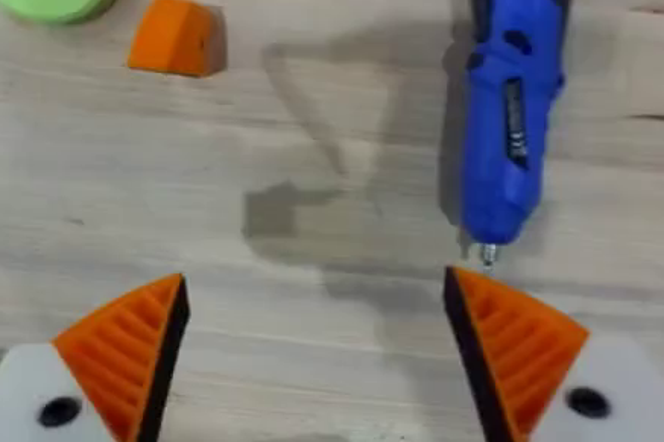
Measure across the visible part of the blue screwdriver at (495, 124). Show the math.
Actual span ≈ 4.3 cm
Edge pixels: (467, 123), (545, 127)
Apparent span = √((545 − 467)² + (127 − 123)²) = 78 px
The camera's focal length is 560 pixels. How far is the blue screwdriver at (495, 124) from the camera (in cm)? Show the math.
Distance from the camera = focal length × actual span / apparent span = 560 × 4.3 / 78 = 30.9 cm
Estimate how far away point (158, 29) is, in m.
0.269
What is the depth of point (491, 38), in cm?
30.3
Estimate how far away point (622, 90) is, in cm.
34.1
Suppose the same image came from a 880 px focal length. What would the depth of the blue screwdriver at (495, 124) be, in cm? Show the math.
Distance from the camera = focal length × actual span / apparent span = 880 × 4.3 / 78 = 48.5 cm
